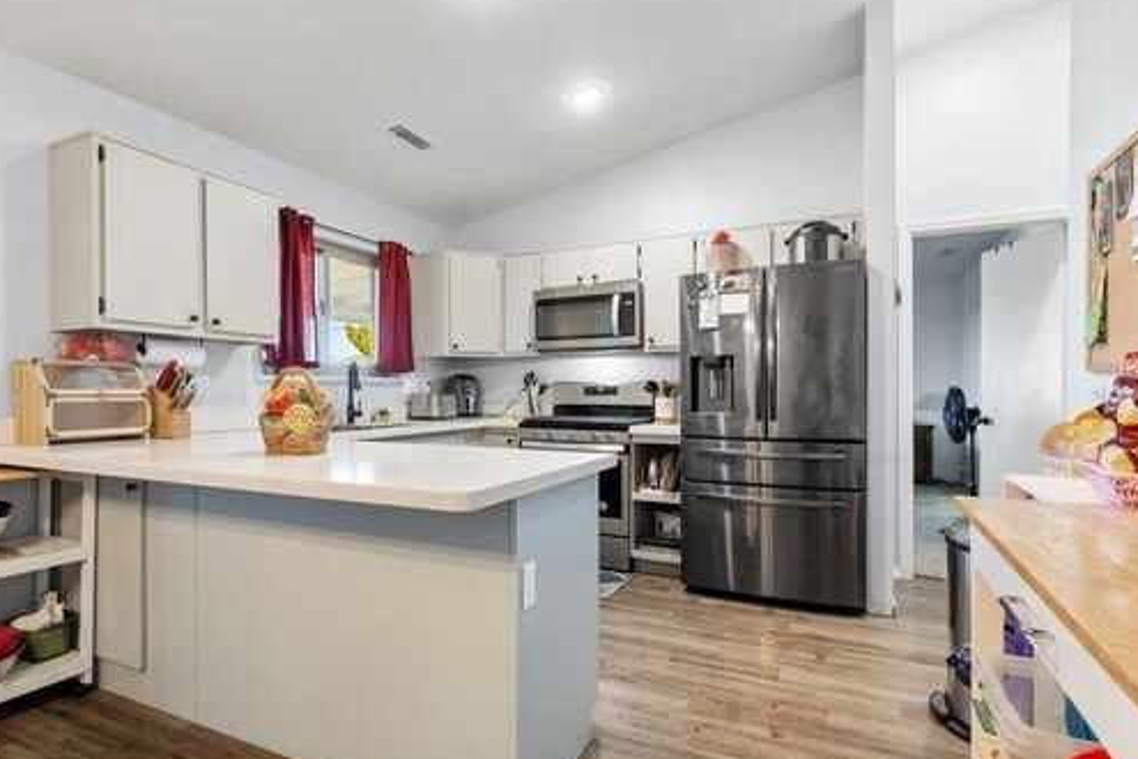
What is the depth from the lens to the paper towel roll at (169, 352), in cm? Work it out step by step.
Opposite edges: (134, 351), (206, 355)
Real span across the line of sight ≈ 35.2 cm
Span in the image = √((206 − 134)² + (355 − 351)²) = 72 px
Focal length ≈ 620 px
Depth = focal length × real span / span in the image = 620 × 35.2 / 72 = 303.1 cm
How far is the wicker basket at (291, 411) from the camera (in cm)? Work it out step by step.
Opposite edges: (295, 367), (295, 456)
Real span across the line of sight ≈ 27.7 cm
Span in the image = 456 − 367 = 89 px
Depth = focal length × real span / span in the image = 620 × 27.7 / 89 = 193.0 cm
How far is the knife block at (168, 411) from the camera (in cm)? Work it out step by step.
Opposite edges: (155, 388), (155, 438)
Real span across the line of sight ≈ 22.5 cm
Span in the image = 438 − 388 = 50 px
Depth = focal length × real span / span in the image = 620 × 22.5 / 50 = 279.0 cm
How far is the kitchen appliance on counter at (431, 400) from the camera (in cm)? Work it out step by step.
Opposite edges: (406, 402), (457, 402)
Real span across the line of sight ≈ 38.0 cm
Span in the image = 457 − 406 = 51 px
Depth = focal length × real span / span in the image = 620 × 38.0 / 51 = 462.0 cm
